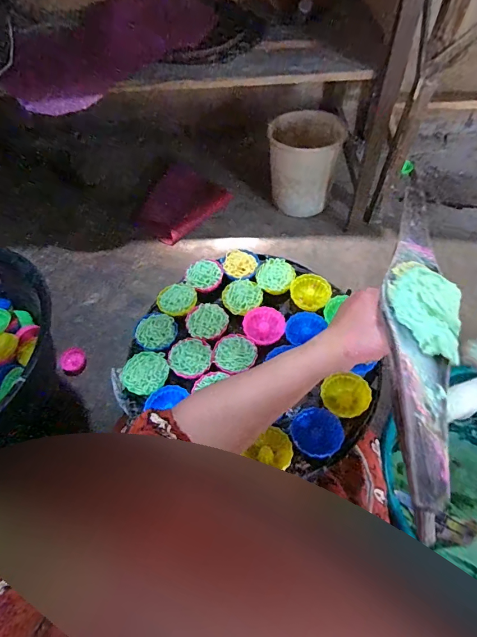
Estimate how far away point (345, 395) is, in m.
0.491
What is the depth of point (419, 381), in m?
0.315
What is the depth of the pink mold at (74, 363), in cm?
98.9
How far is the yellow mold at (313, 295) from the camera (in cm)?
60.0
